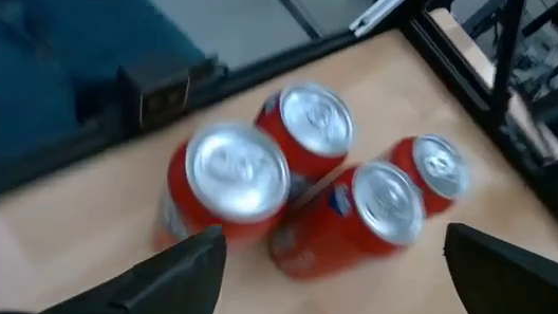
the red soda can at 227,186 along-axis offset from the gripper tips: 5.7 centimetres
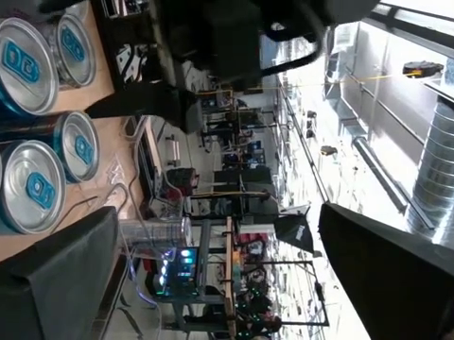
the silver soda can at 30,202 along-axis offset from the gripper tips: 5.4 centimetres
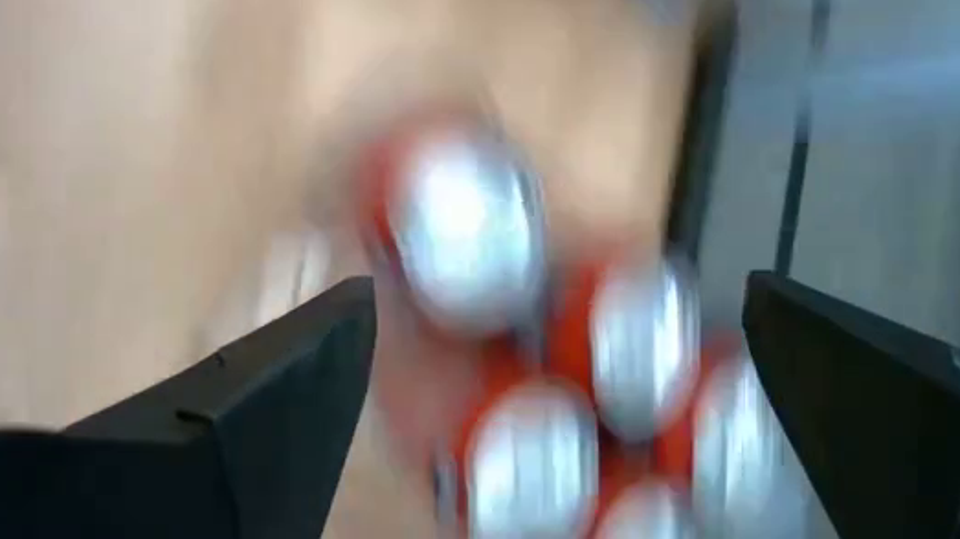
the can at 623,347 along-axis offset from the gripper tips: 9.8 centimetres
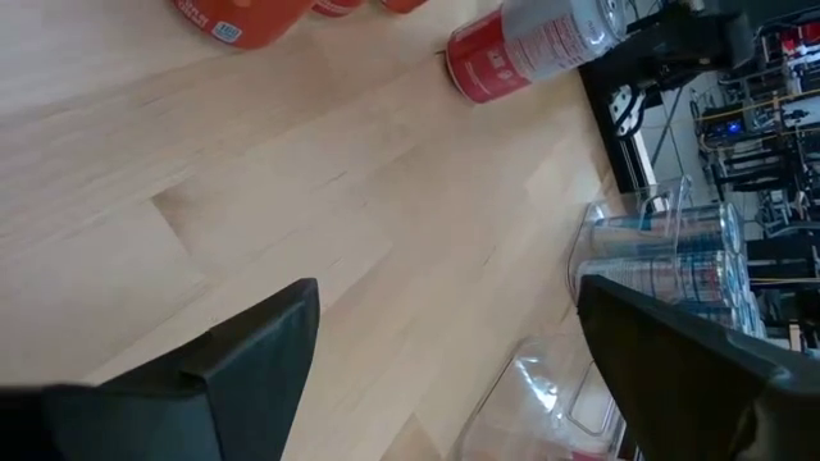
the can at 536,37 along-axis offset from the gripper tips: 22.5 centimetres
